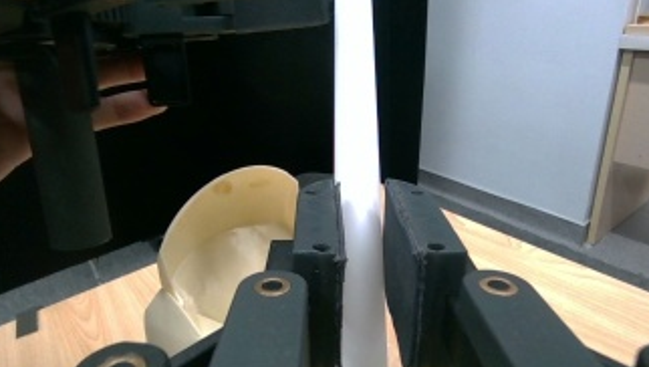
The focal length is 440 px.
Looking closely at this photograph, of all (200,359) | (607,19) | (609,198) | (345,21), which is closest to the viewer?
(200,359)

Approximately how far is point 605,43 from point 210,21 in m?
1.466

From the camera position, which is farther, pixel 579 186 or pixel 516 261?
pixel 579 186

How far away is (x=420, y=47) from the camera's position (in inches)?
61.98

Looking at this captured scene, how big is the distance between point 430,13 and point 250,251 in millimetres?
1725

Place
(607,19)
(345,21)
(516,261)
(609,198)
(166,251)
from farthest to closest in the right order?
(609,198)
(607,19)
(516,261)
(166,251)
(345,21)

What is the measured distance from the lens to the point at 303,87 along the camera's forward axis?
1.531 meters

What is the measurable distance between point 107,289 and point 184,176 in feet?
2.969

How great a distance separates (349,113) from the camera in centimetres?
10.1

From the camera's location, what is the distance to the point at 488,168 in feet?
5.828

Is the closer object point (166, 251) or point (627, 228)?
point (166, 251)

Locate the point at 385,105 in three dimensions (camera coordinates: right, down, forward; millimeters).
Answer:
(225, -283, 1606)

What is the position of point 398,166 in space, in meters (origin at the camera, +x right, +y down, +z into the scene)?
(0.292, -0.067, 1.743)

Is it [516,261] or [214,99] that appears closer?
[516,261]

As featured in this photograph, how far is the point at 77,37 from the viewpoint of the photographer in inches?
5.70

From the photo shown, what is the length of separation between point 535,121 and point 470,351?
1678 millimetres

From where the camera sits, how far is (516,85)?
157.1 cm

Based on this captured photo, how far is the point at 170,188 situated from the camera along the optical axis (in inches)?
55.32

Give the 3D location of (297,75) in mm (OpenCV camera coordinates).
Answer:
(-93, -368, 1505)

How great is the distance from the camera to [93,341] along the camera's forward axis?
0.459 metres

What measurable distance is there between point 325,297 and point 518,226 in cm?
178.6

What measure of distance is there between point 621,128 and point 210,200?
1498mm

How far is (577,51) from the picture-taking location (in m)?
1.374
